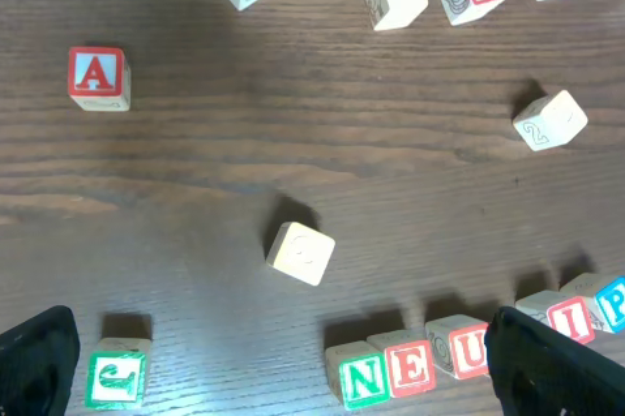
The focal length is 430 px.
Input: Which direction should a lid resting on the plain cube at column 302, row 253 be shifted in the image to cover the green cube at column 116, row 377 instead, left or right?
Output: left
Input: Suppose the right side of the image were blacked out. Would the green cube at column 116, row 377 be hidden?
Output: no
